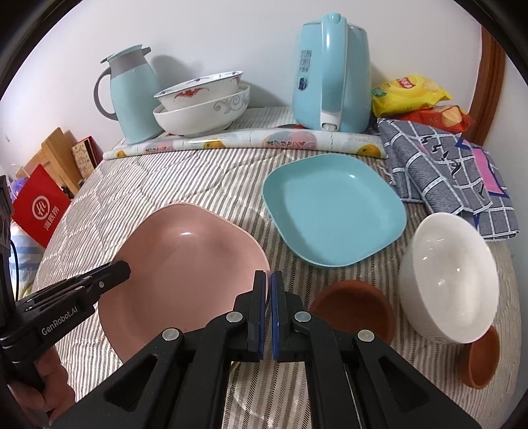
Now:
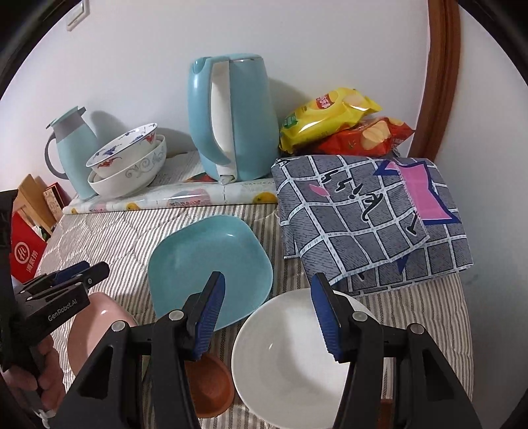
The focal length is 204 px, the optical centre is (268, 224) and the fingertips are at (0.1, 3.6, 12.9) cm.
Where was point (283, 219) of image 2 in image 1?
[396, 167]
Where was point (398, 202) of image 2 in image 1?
[470, 171]
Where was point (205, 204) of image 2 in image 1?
[307, 148]
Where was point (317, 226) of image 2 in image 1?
[436, 170]
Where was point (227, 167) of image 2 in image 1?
[334, 116]
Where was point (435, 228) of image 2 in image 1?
[494, 198]
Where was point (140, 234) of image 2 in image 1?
[227, 170]
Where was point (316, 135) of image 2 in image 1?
[402, 108]
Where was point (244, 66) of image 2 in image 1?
[356, 33]
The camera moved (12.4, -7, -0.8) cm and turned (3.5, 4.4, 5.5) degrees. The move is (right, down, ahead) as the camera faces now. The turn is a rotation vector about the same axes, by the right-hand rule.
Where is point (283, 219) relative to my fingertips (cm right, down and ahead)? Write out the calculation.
In image 1: (396, 167)
Lens distortion: too large to triangulate
Depth by eye: about 24.6 cm
Right of the camera = (x - centre x) * depth / focal length = (283 - 268) * 24.6 / 204 = 1.8 cm
Down from the camera = (y - centre y) * depth / focal length = (219 - 224) * 24.6 / 204 = -0.6 cm
Offset = (right, down, depth) - fingertips = (1.8, -0.6, 24.6) - (0.1, 3.6, 12.9) = (1.7, -4.2, 11.7) cm
Between the fingers? no
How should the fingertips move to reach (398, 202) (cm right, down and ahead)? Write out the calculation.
In image 1: (470, 171)
Lens distortion: too large to triangulate
Depth by eye: about 22.2 cm
Right of the camera: about 16.7 cm
Down from the camera: about -2.9 cm
Offset = (right, down, depth) - fingertips = (16.7, -2.9, 22.2) - (0.1, 3.6, 12.9) = (16.6, -6.5, 9.3) cm
Between the fingers? no
